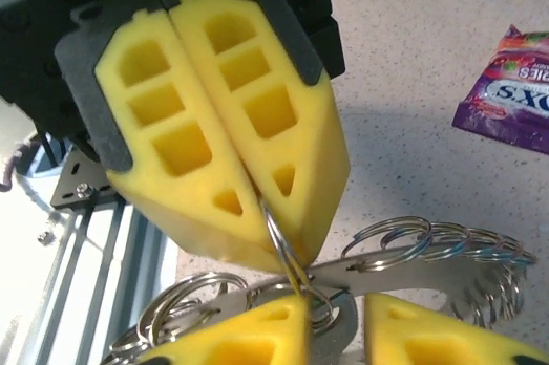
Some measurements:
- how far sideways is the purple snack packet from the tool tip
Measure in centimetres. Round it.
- 19 centimetres right
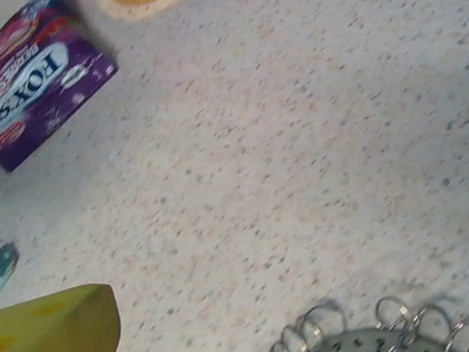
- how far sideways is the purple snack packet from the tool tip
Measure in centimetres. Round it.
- 24 centimetres left
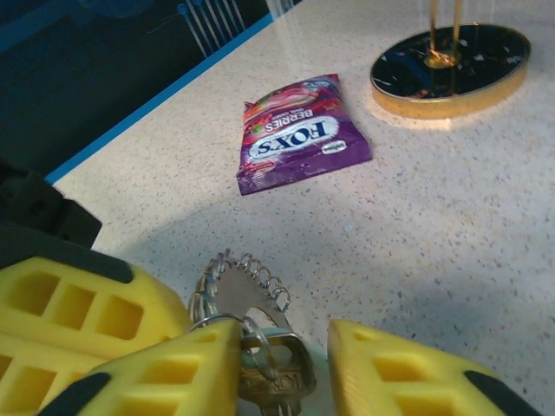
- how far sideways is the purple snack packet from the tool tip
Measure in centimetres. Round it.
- 2 centimetres right
